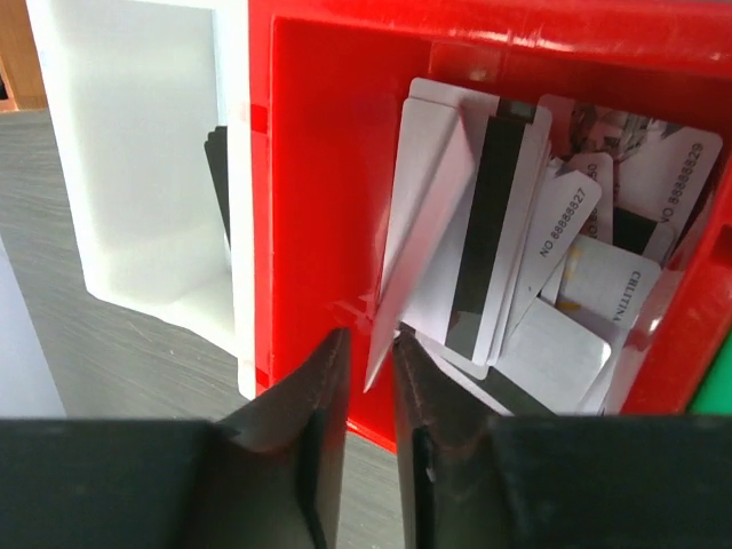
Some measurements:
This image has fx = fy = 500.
Q: Looking at this photo, what's the depth of the spot at (705,106), in m?
A: About 0.13 metres.
Q: When you look at this photo, can you tell me which of the two, the spot at (0,25) or the spot at (528,184), is positioned farther away from the camera that took it?
A: The spot at (0,25).
Q: Who's closer to the camera, the spot at (451,418) or the spot at (7,159)?
A: The spot at (451,418).
Q: How far does the camera sit from the spot at (455,50), in m?
A: About 0.17 metres.
